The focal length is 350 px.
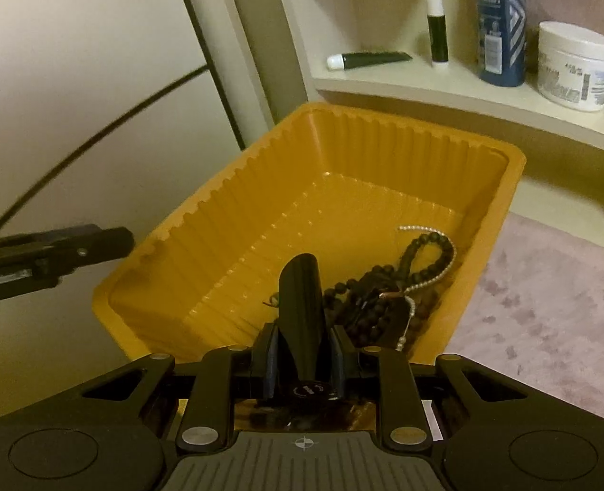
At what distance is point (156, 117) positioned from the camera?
0.420m

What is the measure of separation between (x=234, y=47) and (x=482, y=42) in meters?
0.319

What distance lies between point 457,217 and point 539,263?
79 mm

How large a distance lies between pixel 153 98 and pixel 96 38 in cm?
11.7

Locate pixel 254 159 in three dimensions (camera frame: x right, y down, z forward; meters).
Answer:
(-0.040, -0.071, 0.289)

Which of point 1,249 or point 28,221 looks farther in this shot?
point 28,221

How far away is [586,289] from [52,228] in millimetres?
541

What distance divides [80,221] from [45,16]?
260 mm

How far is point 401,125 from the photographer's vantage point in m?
0.271

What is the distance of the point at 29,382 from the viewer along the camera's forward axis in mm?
374

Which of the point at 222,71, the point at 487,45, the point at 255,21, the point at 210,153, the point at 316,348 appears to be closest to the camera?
the point at 316,348

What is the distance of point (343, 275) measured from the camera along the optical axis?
261 mm

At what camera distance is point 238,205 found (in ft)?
0.942

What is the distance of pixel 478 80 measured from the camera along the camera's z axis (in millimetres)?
244

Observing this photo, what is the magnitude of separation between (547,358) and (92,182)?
1.595 feet

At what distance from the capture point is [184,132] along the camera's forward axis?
1.513 ft

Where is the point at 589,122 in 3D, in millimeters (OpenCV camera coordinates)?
(205, -88, 179)

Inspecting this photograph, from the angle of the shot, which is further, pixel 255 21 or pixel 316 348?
pixel 255 21

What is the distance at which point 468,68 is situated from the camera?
0.259 metres

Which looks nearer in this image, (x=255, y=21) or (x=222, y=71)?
(x=255, y=21)

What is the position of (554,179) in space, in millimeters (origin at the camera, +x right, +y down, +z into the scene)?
(249, -66, 282)

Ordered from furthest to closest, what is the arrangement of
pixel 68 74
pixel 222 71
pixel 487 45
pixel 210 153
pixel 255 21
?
pixel 210 153 → pixel 222 71 → pixel 255 21 → pixel 68 74 → pixel 487 45

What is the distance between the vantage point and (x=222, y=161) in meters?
0.533
